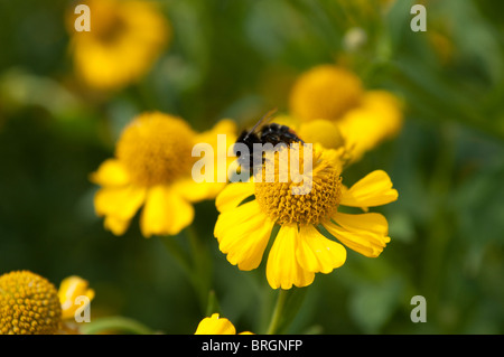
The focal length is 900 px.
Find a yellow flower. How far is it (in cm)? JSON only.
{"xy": [301, 219], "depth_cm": 18.6}
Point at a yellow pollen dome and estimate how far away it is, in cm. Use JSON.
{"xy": [302, 203], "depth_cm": 18.4}
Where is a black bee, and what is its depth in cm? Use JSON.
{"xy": [264, 137], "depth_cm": 20.4}
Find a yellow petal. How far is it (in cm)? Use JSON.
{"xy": [243, 235], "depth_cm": 18.4}
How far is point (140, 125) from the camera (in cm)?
23.2
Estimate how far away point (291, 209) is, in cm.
18.4
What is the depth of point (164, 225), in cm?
21.4
